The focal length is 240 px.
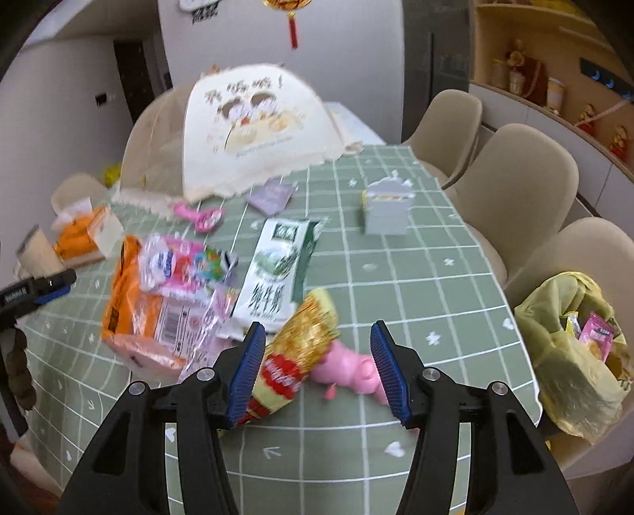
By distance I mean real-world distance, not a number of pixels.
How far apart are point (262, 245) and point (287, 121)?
32.0 cm

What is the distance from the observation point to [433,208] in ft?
1.114

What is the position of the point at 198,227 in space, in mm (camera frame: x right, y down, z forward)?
(-176, -56, 327)

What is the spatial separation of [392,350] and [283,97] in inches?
20.25

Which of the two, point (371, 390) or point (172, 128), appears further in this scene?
point (172, 128)

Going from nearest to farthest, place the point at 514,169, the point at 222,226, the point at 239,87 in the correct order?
1. the point at 222,226
2. the point at 239,87
3. the point at 514,169

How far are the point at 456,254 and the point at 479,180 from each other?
25.82 inches

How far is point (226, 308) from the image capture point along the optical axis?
23.0cm

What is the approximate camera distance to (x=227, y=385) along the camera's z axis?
0.072m

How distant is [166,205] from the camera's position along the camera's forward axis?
0.391 m

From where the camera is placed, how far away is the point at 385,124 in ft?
5.644

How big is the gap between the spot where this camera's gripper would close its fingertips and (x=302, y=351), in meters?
0.037

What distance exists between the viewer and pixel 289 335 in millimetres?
167

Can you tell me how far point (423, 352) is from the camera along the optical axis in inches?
7.84

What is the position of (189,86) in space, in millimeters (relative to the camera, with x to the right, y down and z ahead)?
(-280, -392, 372)

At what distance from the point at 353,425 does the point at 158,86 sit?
14.578 ft

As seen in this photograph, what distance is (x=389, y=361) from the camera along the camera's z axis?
8.5 cm

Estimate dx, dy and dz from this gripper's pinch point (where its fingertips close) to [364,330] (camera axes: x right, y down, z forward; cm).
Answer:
(4.2, 2.3, 9.2)

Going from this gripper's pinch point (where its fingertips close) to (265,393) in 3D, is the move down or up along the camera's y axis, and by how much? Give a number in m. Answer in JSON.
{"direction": "down", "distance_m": 0.048}

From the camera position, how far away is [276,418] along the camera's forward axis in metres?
0.171

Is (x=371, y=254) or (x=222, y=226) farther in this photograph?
(x=222, y=226)

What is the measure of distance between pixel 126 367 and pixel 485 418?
31.5 centimetres

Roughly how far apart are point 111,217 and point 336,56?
1.793 meters

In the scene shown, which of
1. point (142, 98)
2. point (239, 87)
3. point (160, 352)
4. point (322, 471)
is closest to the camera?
point (322, 471)

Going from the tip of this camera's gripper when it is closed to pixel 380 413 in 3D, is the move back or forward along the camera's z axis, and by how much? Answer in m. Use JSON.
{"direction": "forward", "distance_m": 0.038}

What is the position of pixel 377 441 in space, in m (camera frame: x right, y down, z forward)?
(0.046, 0.137, 0.151)

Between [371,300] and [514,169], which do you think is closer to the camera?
[371,300]
